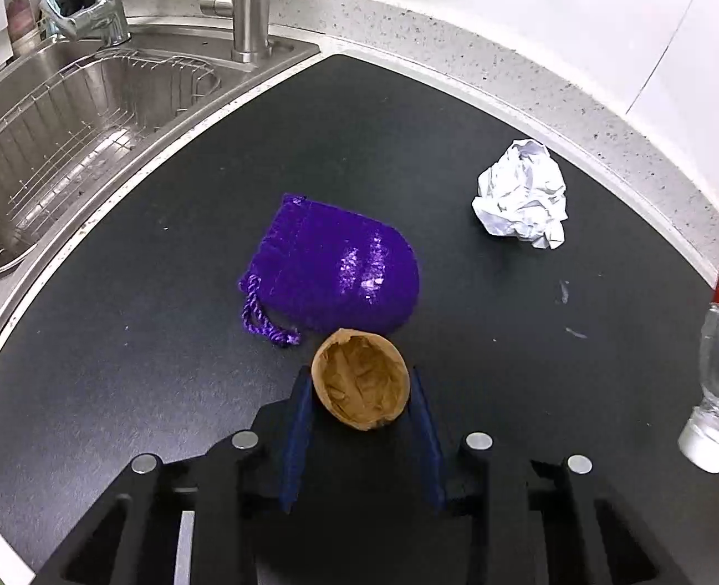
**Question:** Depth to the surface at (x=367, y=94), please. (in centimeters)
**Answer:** 24.5 cm from the camera.

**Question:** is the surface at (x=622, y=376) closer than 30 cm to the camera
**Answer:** yes

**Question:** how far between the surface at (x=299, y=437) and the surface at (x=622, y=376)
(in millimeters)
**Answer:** Straight line: 190 mm.

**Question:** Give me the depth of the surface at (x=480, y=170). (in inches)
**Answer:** 8.6 in from the camera.

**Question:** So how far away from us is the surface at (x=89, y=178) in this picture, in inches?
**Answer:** It's about 13.8 in away.

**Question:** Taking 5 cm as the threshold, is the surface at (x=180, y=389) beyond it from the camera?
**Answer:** yes

